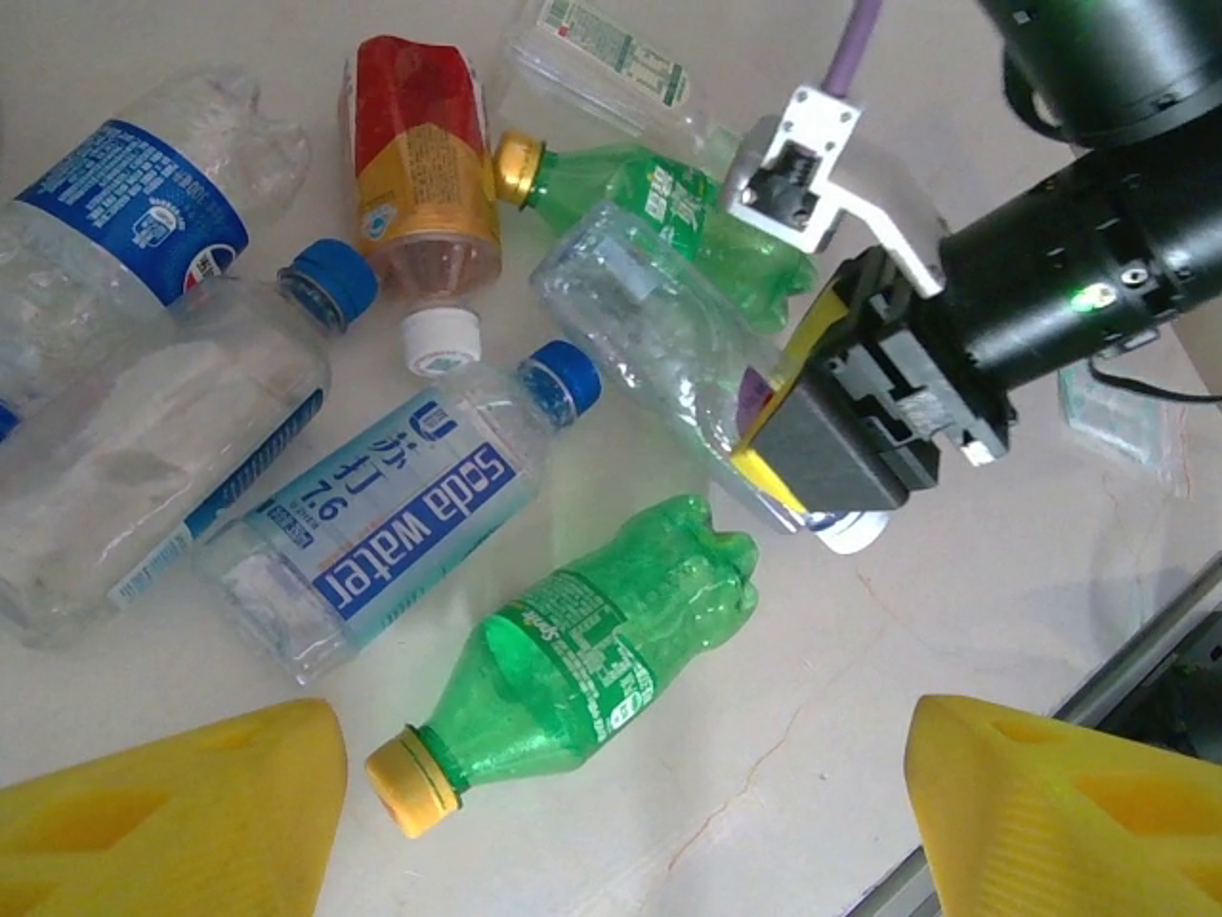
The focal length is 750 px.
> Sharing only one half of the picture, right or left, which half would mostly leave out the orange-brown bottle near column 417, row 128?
Right.
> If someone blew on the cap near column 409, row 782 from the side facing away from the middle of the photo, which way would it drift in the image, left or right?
Right.
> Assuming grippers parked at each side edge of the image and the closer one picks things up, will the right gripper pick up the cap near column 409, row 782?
No.
